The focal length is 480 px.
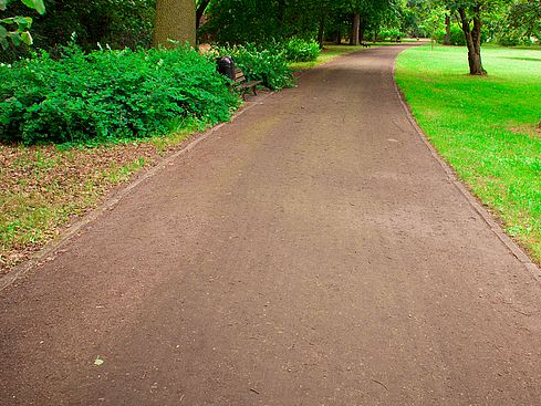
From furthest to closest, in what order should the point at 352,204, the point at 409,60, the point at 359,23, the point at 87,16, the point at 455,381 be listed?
the point at 359,23 → the point at 409,60 → the point at 87,16 → the point at 352,204 → the point at 455,381

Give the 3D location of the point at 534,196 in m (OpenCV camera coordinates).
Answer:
(3.59, -0.09, 6.08)

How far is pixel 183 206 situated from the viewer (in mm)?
6143

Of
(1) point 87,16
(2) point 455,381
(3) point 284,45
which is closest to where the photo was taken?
(2) point 455,381

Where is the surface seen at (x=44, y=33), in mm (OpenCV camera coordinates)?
(-6575, -5055, 16010)

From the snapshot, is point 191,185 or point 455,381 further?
point 191,185

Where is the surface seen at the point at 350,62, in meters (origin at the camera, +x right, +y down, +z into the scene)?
(5.05, -8.73, 29.87)

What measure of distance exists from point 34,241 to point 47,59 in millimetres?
5555

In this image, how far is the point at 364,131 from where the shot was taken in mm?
10436

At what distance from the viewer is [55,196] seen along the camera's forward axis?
6471 mm

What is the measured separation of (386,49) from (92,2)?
40426mm

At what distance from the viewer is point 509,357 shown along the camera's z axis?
313cm

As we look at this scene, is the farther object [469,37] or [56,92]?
[469,37]

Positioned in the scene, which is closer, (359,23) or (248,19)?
(248,19)

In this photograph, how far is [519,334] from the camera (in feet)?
11.1

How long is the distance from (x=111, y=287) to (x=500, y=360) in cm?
317

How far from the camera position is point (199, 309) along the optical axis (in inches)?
154

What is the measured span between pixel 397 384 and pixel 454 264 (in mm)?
1882

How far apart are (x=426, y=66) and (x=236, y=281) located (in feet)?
90.5

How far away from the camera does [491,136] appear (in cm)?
964

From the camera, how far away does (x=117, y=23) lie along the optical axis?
753 inches

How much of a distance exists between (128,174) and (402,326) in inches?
198

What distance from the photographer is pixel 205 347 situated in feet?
11.3
